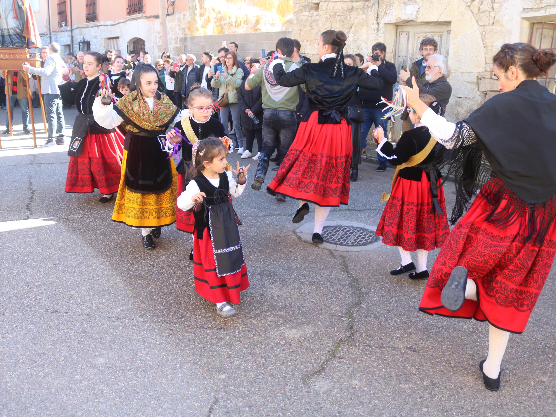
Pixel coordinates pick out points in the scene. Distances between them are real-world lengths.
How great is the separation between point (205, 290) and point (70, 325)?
0.89m

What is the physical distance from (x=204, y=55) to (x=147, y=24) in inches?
402

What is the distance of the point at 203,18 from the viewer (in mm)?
18179

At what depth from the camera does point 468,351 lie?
10.0ft

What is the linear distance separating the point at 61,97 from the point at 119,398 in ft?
20.7

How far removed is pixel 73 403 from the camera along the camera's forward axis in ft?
8.14

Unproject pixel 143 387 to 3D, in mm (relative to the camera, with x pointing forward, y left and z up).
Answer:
(2630, 704, -937)

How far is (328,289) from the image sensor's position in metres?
3.84

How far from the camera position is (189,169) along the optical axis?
145 inches

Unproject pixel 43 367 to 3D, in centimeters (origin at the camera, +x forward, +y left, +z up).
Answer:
(277, 130, -88)

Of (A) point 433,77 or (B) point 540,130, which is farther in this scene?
(A) point 433,77

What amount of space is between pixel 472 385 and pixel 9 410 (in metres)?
2.37

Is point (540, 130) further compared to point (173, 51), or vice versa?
point (173, 51)

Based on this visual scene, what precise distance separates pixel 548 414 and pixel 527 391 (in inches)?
7.6

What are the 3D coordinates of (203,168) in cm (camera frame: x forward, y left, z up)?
(337, 50, 27)

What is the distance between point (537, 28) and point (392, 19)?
2443mm

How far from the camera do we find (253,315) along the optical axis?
135 inches

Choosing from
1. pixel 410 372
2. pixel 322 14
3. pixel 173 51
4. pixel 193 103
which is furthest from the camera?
pixel 173 51

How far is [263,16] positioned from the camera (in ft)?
65.1

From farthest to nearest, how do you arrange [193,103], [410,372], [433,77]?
[433,77]
[193,103]
[410,372]

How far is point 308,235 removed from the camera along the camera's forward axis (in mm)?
5042

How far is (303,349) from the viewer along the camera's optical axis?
302 centimetres

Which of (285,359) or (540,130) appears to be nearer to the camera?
(540,130)
